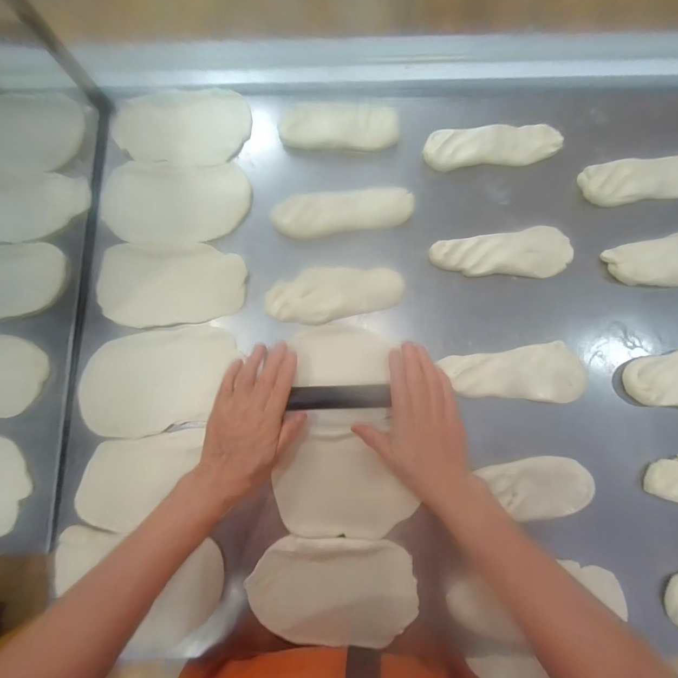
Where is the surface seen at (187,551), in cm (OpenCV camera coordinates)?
(-12.5, 17.6, 25.7)

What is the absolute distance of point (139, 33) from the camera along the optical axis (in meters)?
1.477

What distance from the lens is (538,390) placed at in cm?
39.4

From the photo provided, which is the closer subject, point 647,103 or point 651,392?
point 651,392

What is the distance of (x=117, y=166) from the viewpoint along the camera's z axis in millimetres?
426

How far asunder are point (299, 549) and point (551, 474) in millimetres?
288

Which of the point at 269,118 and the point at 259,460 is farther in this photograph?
the point at 269,118

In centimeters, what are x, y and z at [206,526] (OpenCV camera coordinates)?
(-11.5, 16.4, 27.2)

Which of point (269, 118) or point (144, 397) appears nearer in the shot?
point (144, 397)

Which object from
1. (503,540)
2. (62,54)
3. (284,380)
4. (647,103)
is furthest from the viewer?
(647,103)

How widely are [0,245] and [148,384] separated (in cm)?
30.8

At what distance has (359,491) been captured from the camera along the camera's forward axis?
35.3cm

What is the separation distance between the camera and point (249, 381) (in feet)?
1.107

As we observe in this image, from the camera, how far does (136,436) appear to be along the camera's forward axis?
353 millimetres

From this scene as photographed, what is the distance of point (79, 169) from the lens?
1.369ft

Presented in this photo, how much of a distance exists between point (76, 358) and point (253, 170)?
33.3 cm

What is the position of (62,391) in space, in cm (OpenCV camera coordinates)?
(-33.6, 6.4, 37.8)

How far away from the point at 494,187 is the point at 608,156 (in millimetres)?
148

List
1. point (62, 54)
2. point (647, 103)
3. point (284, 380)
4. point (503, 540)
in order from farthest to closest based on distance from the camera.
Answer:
point (647, 103)
point (62, 54)
point (284, 380)
point (503, 540)

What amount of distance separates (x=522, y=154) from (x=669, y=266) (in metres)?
0.223

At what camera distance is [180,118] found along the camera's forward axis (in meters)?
0.421

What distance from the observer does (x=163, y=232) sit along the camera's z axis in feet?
1.353

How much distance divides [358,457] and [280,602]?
158 mm
